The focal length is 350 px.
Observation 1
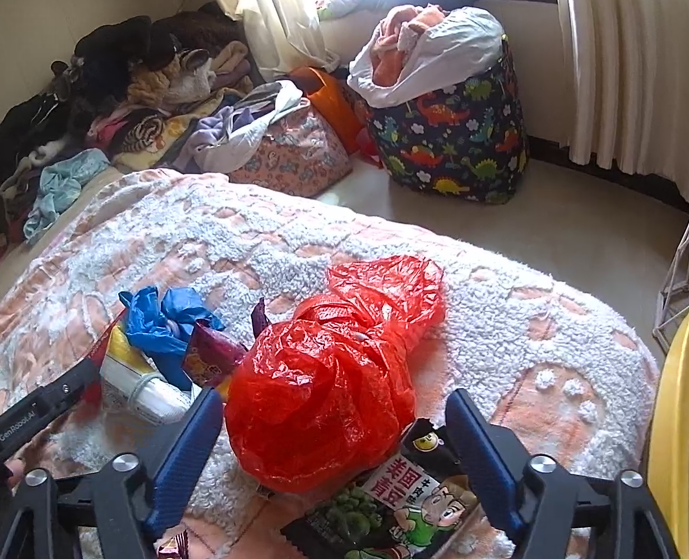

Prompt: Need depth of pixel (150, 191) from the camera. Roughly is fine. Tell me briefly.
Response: Maybe 0.48 metres.

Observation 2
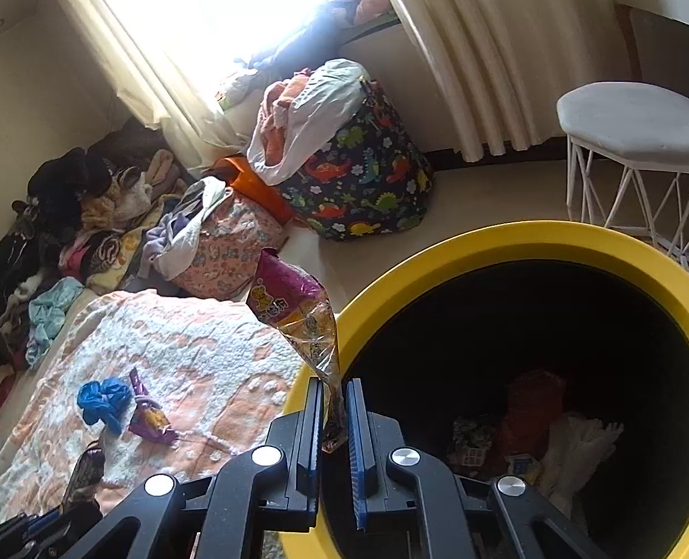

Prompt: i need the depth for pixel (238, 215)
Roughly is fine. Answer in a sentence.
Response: The depth is 1.42 metres.

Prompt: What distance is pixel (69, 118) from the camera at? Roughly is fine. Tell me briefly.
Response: Maybe 1.72 metres.

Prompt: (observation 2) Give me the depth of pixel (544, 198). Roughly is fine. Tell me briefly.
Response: Maybe 0.97 metres.

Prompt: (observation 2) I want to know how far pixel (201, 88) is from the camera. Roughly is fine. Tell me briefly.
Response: 1.39 metres from the camera.

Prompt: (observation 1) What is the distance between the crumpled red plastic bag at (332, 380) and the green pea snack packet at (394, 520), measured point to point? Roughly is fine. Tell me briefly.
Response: roughly 0.07 metres

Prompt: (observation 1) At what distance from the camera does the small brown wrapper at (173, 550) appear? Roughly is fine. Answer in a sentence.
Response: Its depth is about 0.11 metres.

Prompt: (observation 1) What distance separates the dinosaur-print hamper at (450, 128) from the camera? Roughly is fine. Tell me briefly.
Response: Close to 0.86 metres.

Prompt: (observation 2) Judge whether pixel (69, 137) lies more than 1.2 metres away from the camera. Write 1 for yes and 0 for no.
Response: 1

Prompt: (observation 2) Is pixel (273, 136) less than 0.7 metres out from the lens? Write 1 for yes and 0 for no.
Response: 0

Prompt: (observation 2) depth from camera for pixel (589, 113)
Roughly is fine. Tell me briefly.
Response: Depth: 0.43 metres.

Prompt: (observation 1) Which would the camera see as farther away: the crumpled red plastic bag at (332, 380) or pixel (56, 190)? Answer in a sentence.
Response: Pixel (56, 190) is further.

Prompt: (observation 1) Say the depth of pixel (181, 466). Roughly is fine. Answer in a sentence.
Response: It's roughly 0.07 metres from the lens.

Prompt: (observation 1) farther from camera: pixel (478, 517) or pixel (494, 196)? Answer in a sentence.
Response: Pixel (494, 196) is deeper.

